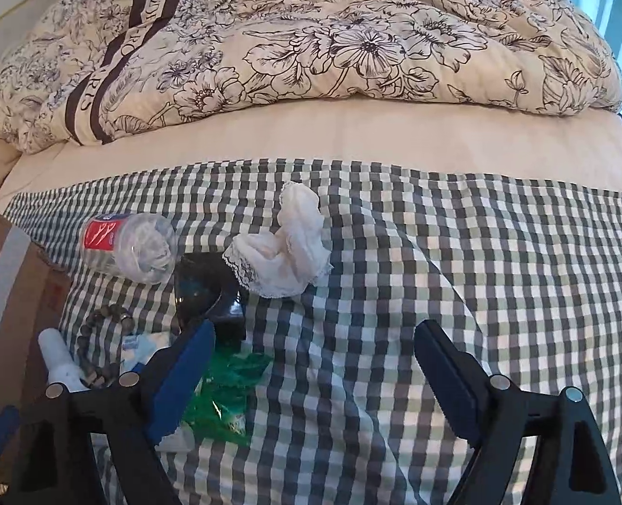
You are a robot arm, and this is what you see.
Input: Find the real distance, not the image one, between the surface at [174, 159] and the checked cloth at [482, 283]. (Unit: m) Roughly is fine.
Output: 0.37 meters.
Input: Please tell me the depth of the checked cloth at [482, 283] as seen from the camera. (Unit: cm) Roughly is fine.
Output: 20 centimeters.
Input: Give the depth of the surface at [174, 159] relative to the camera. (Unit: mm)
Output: 338 millimeters.
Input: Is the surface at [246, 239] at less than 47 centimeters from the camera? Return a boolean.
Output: True
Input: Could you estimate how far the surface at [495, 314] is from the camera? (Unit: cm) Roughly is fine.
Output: 19 centimeters.
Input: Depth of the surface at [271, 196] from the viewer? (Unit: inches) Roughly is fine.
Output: 11 inches.
